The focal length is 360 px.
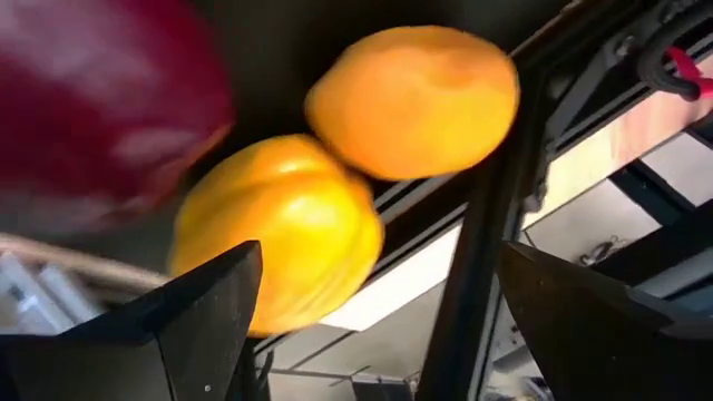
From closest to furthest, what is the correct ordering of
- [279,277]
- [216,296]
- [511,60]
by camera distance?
1. [216,296]
2. [279,277]
3. [511,60]

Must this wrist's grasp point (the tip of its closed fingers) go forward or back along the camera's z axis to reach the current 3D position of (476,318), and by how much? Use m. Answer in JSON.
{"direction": "forward", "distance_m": 0.033}

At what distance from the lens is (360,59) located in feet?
0.441

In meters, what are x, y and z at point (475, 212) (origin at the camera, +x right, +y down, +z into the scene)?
(0.055, 0.005, 0.166)

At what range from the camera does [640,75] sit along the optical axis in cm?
18.2

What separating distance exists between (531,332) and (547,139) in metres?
0.105

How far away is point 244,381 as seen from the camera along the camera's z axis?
0.212 meters

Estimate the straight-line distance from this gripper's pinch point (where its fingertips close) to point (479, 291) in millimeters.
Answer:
58

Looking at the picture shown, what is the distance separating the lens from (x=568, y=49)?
0.559 feet

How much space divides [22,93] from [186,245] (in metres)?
0.077

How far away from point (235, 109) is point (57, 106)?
0.251 feet

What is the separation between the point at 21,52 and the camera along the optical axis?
0.273 ft

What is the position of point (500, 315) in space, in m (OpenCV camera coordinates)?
(0.059, 0.046, 0.145)

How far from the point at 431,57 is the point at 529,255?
0.252 feet

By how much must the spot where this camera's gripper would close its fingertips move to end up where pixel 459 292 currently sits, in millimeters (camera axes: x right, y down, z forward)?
(33, 20, 41)

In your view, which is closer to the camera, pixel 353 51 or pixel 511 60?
pixel 353 51

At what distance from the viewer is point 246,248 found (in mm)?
98

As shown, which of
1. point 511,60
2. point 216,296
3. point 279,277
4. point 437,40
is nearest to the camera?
point 216,296

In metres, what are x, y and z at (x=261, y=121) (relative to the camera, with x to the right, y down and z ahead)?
(-0.045, -0.038, 0.173)

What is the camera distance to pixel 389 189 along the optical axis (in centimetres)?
21.1

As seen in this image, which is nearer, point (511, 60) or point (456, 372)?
point (456, 372)

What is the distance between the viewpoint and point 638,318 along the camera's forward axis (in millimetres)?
62

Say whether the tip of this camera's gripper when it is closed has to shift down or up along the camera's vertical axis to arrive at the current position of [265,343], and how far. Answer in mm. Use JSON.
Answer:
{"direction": "down", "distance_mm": 70}

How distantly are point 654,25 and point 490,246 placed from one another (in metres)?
0.125

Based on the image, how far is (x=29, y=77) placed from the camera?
0.088 meters

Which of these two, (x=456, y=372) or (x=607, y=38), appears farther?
(x=607, y=38)

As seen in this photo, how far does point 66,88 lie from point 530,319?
0.432 feet
